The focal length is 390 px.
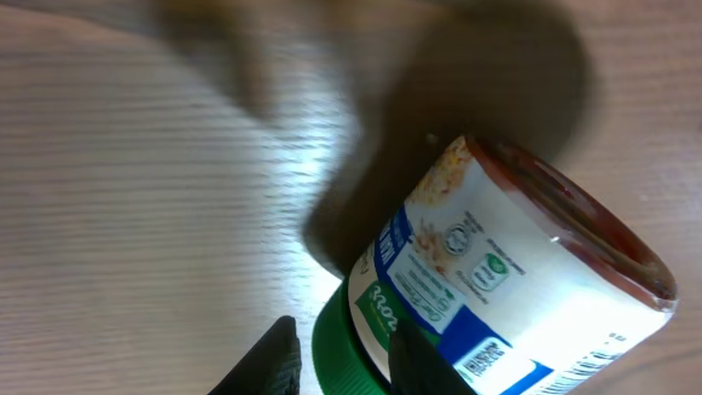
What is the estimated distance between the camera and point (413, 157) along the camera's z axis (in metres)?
0.131

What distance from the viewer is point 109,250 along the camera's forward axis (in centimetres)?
13.5

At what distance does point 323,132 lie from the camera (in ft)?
0.396

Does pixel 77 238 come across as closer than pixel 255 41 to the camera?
No

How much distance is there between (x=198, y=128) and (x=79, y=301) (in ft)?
0.297

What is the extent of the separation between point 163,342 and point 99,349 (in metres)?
0.027

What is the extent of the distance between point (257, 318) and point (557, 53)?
146mm

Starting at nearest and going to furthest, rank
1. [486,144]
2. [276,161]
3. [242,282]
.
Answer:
1. [486,144]
2. [276,161]
3. [242,282]

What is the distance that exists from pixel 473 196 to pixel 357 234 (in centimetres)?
6.4

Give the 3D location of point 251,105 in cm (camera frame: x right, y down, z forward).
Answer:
(-2.9, -2.7, 11.3)

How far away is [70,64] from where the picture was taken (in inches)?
3.92

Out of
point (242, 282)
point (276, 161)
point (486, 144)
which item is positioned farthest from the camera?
point (242, 282)

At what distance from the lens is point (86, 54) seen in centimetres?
9.9

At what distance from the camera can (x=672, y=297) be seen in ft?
0.289

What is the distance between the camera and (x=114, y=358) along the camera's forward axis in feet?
0.552

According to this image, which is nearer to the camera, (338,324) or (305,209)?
(338,324)

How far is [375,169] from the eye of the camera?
0.131 meters

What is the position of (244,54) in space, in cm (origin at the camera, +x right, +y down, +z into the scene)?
(-2.9, -3.8, 10.5)

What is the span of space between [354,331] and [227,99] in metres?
0.075

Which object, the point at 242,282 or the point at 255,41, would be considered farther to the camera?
the point at 242,282

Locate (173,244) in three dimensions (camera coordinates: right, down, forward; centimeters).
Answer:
(-6.3, 1.7, 13.7)

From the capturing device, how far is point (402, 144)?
0.127 metres

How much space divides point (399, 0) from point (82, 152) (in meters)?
0.100
